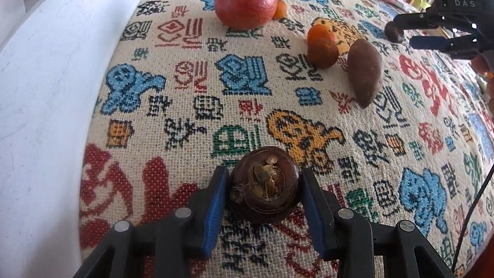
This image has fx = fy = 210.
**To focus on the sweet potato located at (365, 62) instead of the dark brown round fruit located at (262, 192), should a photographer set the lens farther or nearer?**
farther

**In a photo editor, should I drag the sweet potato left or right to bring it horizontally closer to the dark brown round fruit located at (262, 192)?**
left

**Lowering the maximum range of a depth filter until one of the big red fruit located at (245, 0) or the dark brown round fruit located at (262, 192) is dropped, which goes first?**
the big red fruit

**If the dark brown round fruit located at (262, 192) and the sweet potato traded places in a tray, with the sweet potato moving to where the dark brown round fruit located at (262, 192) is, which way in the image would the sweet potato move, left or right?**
left

